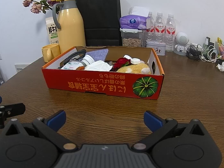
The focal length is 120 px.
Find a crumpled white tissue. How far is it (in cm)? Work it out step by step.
Location: (99, 66)
Endpoints: (88, 65), (112, 66)
Span in the image = sqrt((112 - 88)**2 + (66 - 65)**2) = 24 px
Actual span ~ 7.2 cm
Depth = focal length * actual span / span in the image = 120 * 7.2 / 24 = 36.0 cm
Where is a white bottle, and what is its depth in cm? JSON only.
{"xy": [88, 60], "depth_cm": 35.8}
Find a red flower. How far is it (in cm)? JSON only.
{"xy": [121, 61], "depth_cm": 33.0}
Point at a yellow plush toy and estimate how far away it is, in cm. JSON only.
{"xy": [137, 68], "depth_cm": 31.2}
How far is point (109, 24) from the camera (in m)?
0.573
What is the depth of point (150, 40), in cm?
58.5
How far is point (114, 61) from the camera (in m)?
0.492
